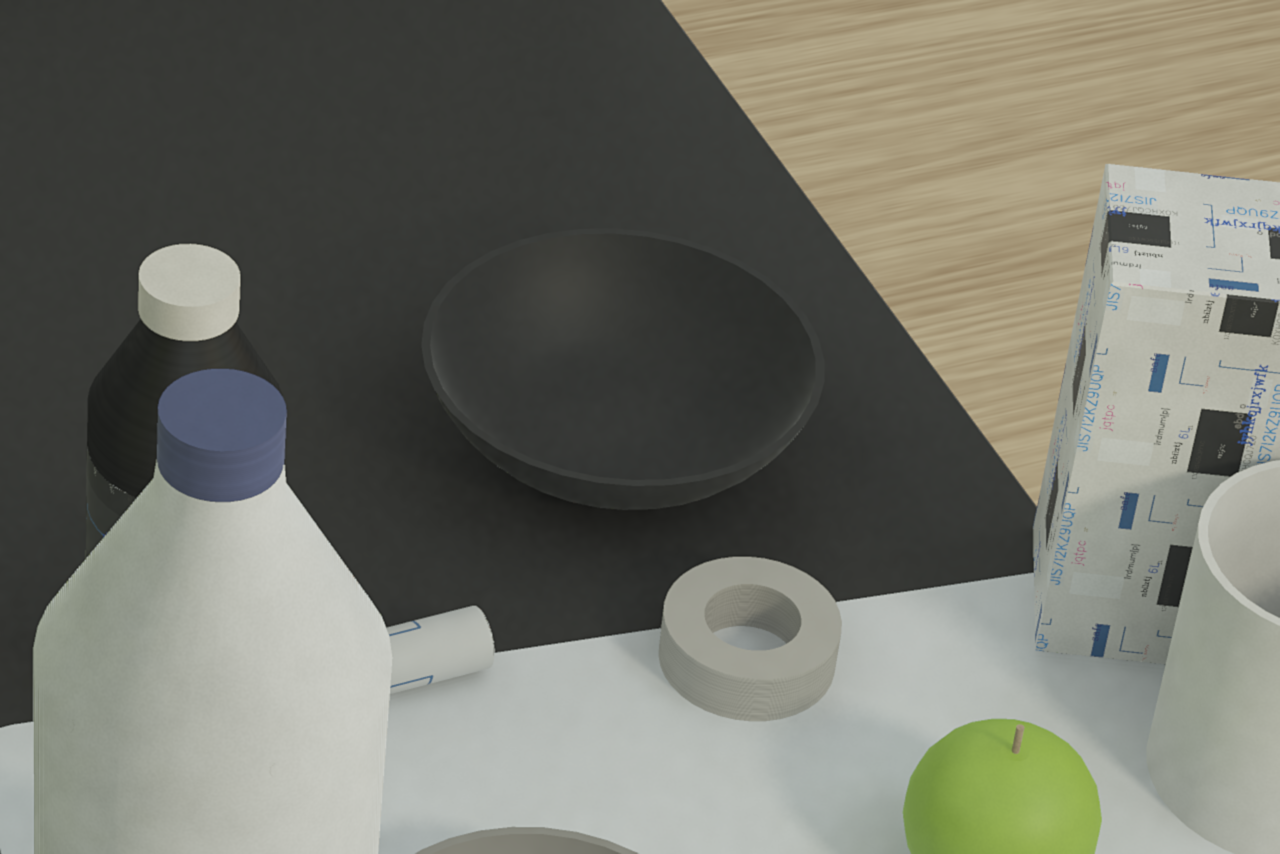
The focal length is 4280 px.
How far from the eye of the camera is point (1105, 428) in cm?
136.3

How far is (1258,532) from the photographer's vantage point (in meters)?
1.38

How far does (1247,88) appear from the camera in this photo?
281.1 cm

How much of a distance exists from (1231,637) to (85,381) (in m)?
0.42

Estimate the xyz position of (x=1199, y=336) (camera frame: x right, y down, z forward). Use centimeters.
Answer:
(17.5, -2.8, 133.7)

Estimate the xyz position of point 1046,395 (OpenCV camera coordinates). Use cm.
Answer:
(24.2, -1.9, 254.8)

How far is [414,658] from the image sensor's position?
4.503 ft

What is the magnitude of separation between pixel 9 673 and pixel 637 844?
0.21m

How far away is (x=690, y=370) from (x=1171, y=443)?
21.3 cm

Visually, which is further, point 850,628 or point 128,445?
point 850,628

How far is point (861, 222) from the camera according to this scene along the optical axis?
266.2cm

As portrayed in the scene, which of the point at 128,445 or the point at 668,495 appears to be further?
the point at 668,495

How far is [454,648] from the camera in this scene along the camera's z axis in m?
1.38

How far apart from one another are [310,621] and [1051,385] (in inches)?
61.66

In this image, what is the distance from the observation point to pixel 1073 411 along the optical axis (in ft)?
4.56

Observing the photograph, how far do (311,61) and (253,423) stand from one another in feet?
2.17

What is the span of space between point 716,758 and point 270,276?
11.07 inches

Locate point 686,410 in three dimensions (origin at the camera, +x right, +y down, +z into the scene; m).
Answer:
(0.016, -0.006, 1.500)

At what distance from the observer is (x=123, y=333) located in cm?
151.1

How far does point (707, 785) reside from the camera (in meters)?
1.36
